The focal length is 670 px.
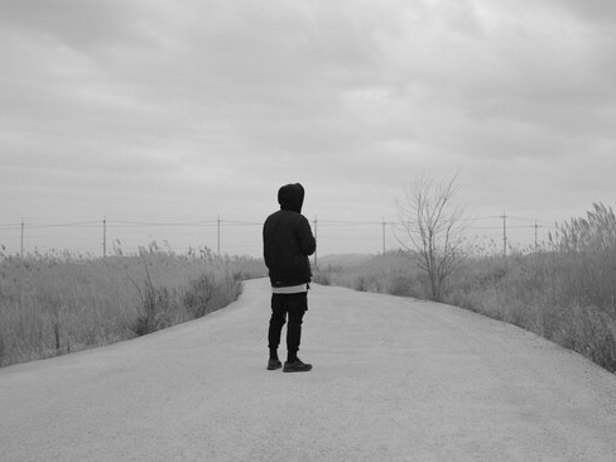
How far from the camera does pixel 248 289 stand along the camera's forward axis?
22.5 m

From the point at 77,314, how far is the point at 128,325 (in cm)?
212

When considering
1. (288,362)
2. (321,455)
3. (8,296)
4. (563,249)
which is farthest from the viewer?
(8,296)

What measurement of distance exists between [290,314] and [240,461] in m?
3.28

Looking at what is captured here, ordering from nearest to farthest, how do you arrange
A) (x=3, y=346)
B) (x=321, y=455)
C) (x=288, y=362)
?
(x=321, y=455)
(x=288, y=362)
(x=3, y=346)

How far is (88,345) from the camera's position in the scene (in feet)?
36.6

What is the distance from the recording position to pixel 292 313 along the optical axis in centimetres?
750

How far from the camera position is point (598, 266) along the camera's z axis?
11003 mm

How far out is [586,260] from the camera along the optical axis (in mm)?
11405

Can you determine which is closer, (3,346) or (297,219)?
(297,219)

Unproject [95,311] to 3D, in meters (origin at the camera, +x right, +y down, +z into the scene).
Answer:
(-4.49, 1.70, 14.37)

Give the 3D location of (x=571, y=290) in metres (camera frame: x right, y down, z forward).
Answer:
(4.75, 1.08, 11.85)

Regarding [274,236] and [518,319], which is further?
[518,319]

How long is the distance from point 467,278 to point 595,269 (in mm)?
10916

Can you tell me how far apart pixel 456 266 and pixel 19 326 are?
1359cm

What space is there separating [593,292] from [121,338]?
26.4ft

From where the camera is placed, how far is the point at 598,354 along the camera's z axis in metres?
7.54

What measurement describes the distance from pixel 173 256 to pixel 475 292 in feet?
50.0

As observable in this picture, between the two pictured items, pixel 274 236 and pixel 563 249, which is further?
pixel 563 249

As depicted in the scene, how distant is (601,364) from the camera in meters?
7.41

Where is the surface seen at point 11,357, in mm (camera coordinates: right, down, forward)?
(-4373, 1879, 10106)

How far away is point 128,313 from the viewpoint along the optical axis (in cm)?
1311

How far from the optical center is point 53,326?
41.1ft
